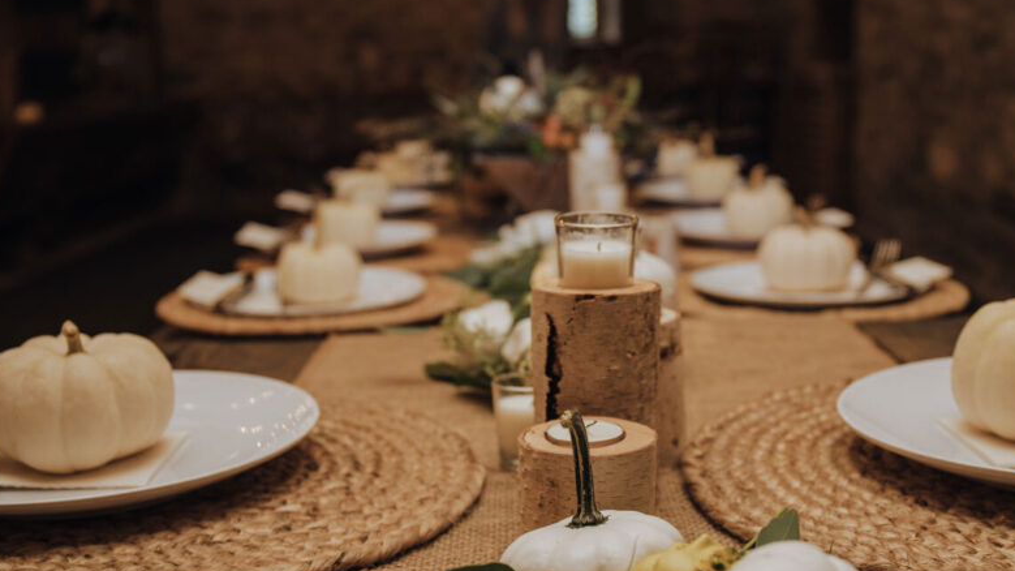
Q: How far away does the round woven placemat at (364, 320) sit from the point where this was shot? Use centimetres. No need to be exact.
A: 199 centimetres
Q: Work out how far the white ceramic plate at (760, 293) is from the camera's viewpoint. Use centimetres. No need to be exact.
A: 208 centimetres
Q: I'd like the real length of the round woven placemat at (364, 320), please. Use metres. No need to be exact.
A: 0.34 metres
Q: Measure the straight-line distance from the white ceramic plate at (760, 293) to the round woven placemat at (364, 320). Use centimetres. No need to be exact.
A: 46 centimetres
